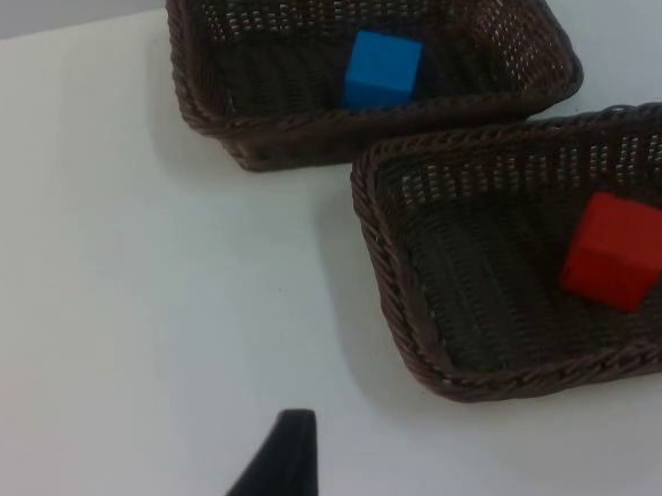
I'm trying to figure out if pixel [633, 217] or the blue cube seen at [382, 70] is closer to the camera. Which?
Pixel [633, 217].
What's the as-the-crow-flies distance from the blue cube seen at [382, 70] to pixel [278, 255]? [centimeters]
Approx. 15.4 centimeters.
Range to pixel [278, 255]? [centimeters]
Approx. 49.0 centimeters.
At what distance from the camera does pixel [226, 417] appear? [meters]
Approx. 0.417 meters.
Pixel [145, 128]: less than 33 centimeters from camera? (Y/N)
N.
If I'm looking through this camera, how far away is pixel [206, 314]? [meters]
Approx. 0.460 meters.
